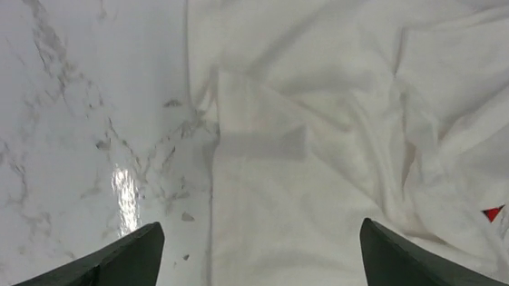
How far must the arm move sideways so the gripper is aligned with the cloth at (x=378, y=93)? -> Right: 10.5 centimeters
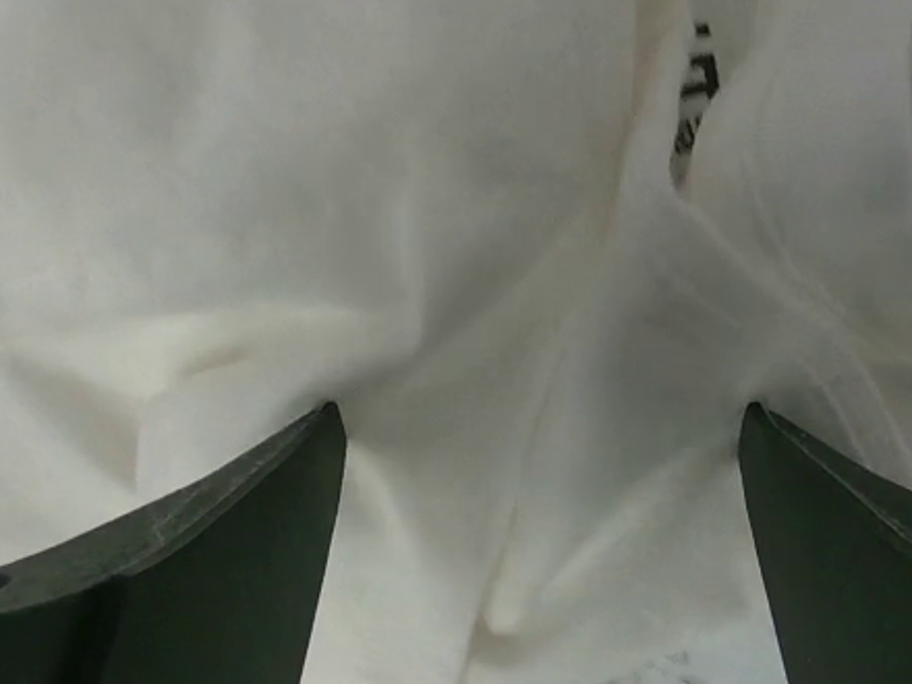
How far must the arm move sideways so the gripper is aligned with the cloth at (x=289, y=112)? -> Left: 4.3 centimeters
